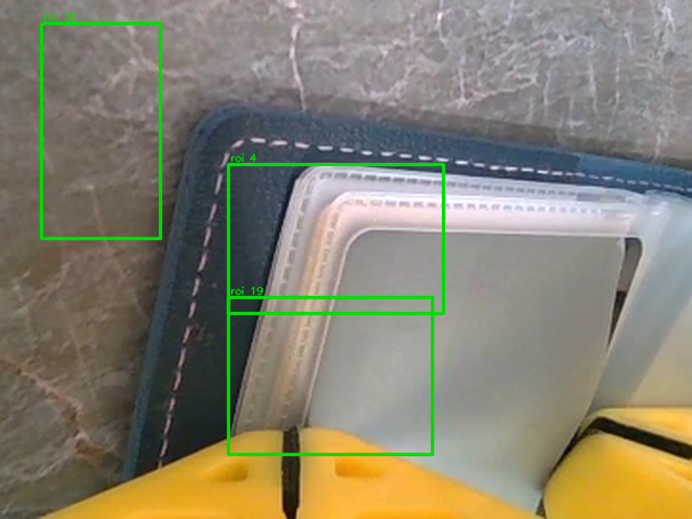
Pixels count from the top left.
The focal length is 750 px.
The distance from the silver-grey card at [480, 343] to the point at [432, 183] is 1 in.
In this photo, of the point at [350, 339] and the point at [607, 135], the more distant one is the point at [607, 135].
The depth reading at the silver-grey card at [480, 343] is 4 in.
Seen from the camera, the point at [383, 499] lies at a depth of 3 in.
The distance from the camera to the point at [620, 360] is 5 in.
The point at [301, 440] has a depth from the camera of 3 in.
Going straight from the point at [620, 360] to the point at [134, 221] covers 3 in.
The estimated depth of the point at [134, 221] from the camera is 3 in.
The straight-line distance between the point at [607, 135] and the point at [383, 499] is 3 in.
